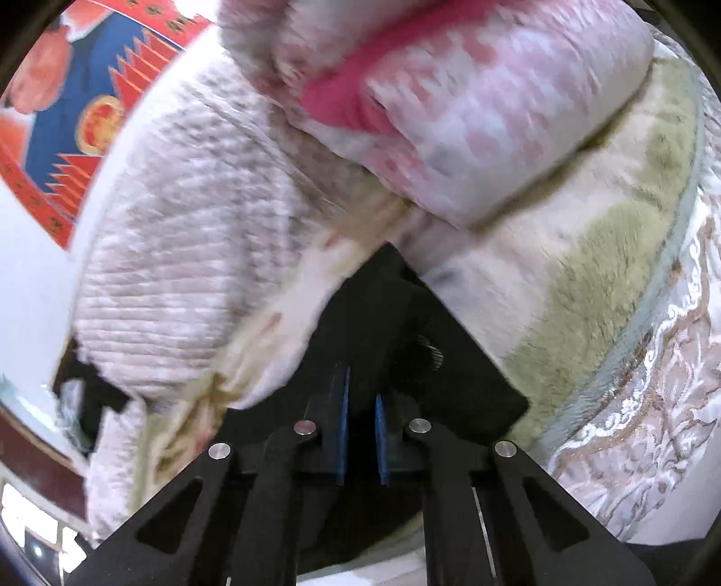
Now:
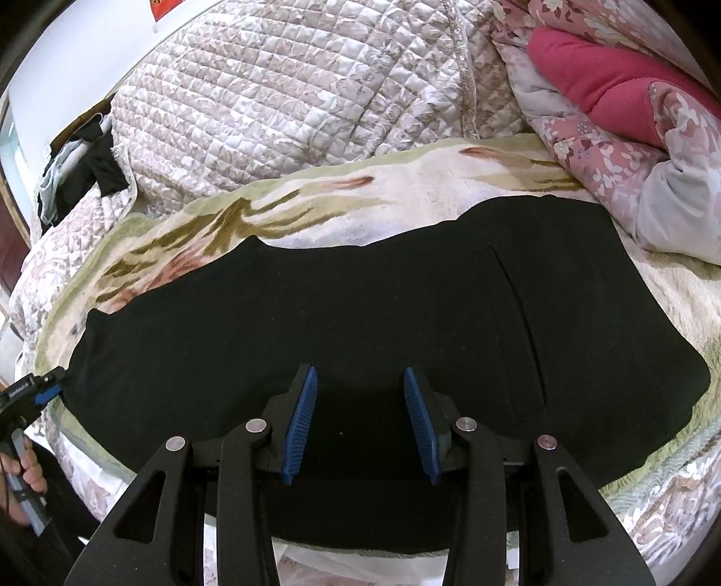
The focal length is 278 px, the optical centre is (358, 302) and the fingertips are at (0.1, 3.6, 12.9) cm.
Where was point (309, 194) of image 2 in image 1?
[251, 351]
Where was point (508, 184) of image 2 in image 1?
[354, 261]
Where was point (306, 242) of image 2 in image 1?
[259, 397]
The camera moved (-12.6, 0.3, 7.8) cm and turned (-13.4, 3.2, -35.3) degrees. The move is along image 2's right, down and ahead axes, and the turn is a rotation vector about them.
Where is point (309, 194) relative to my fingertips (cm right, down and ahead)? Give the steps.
In image 1: (251, 351)
Lens distortion: too large to triangulate
Estimated depth: about 32.8 cm
Right of the camera: about -6.2 cm
Down from the camera: about -13.6 cm
From the fingertips = (right, down, depth) - fingertips = (-6.2, -13.6, 32.8) - (0.1, 3.6, 12.9) = (-6.3, -17.2, 19.9) cm
If I closed now, would that point be between the fingertips? no
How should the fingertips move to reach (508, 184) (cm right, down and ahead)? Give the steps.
In image 1: (354, 261)
Lens distortion: too large to triangulate
Estimated depth: about 24.2 cm
Right of the camera: about 15.8 cm
Down from the camera: about -12.4 cm
From the fingertips = (right, down, depth) - fingertips = (15.8, -12.4, 24.2) - (0.1, 3.6, 12.9) = (15.7, -16.0, 11.3) cm
If I closed now, would that point be between the fingertips? no
